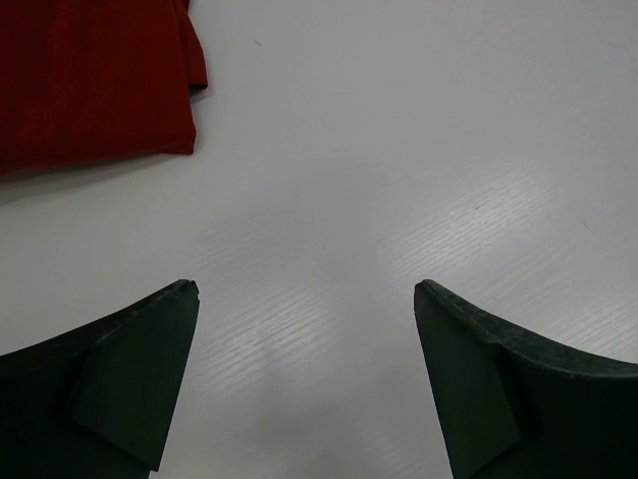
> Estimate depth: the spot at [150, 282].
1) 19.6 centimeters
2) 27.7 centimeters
2
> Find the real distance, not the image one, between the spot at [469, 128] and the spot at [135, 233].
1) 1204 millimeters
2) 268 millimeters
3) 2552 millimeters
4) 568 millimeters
2
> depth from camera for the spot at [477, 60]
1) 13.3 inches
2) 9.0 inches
1
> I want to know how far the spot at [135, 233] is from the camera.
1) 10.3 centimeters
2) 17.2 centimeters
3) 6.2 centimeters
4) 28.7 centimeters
4
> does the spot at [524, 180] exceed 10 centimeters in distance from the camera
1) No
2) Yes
2
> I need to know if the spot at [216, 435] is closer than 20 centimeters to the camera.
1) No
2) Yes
1
